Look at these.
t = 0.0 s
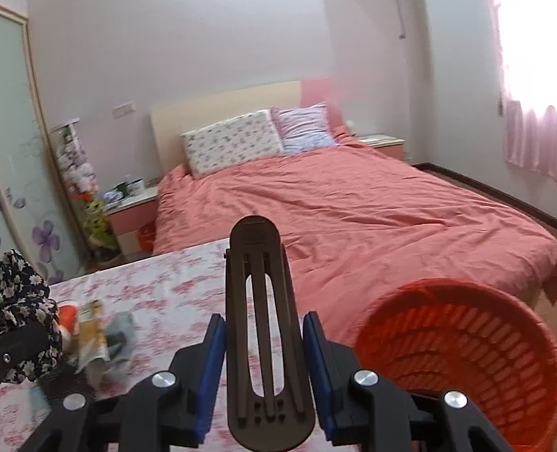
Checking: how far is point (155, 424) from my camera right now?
That's 0.06 m.
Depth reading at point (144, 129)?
Point (144, 129) sits about 2.09 m away.
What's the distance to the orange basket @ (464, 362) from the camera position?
Maybe 0.36 m.
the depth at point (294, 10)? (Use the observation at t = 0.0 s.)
Looks like 2.06 m.
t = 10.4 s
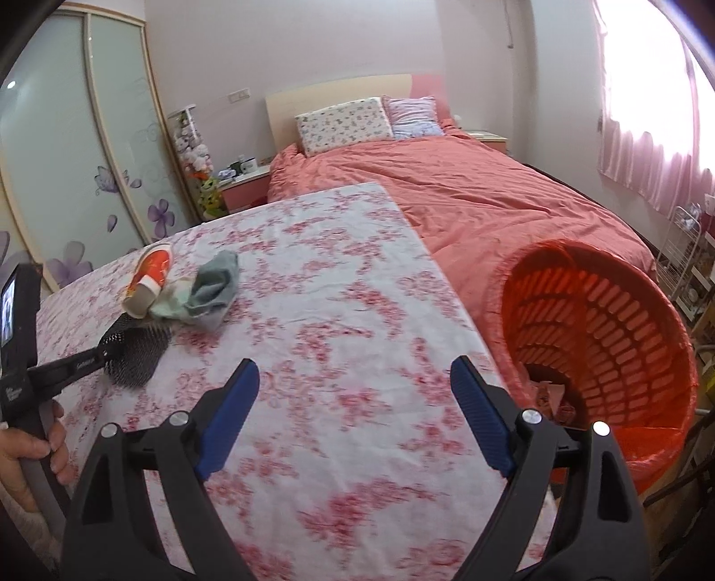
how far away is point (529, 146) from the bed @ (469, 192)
Around 2.27 m, point to point.
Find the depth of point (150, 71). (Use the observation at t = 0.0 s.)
1.94 m, roughly.
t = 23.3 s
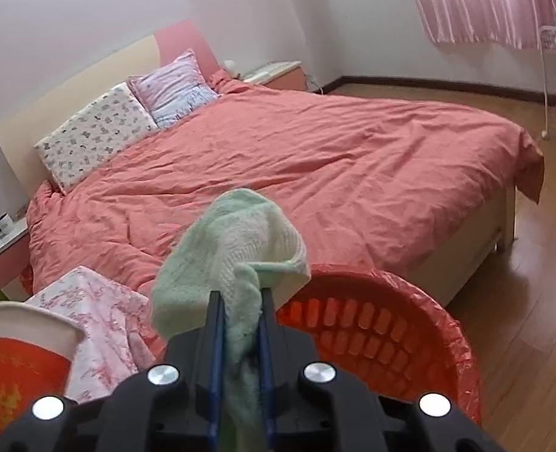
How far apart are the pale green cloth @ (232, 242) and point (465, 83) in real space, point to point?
I get 2.58 m.
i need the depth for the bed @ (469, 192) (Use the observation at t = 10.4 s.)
I'd estimate 0.99 m.
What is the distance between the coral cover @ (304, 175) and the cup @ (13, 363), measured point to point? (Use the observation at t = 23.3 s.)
Roughly 0.97 m in a straight line.
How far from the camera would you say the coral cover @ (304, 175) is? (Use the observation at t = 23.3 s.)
About 1.06 m from the camera.
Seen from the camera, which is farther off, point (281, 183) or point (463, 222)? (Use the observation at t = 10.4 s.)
It's point (281, 183).
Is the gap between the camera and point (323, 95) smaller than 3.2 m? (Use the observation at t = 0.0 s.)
yes
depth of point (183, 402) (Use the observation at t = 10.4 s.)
I'd estimate 0.17 m.
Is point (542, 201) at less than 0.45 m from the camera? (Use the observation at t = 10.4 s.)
no
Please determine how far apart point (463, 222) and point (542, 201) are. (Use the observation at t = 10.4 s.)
About 0.43 m, straight-line.
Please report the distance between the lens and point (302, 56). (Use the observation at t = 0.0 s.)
The camera is 2.24 m from point (302, 56).
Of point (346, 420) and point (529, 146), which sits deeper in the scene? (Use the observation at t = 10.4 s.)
Probably point (529, 146).
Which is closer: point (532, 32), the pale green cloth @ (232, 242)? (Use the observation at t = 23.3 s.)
That would be the pale green cloth @ (232, 242).
